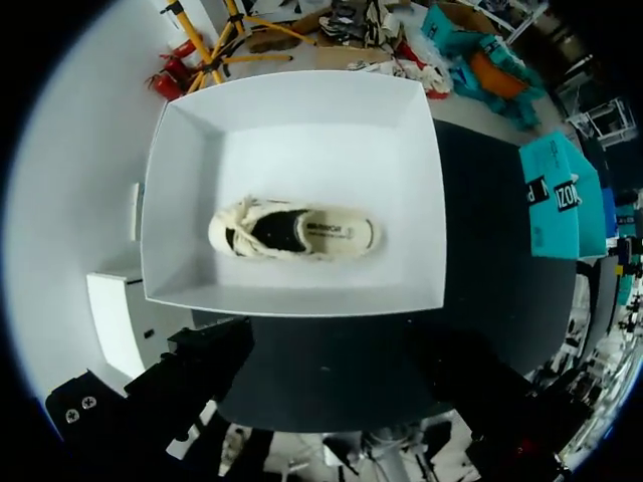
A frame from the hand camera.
Looking at the cream shoe at (x=296, y=231) and point (x=412, y=398), what sits nearer the lens is the cream shoe at (x=296, y=231).
In camera coordinates, point (x=398, y=116) has a depth of 0.30 meters.
From where the picture was taken, point (x=352, y=356) is about 0.35 meters away.
Looking through the camera, point (x=227, y=140) is about 0.34 meters away.
Point (x=223, y=138) sits 0.34 meters from the camera.
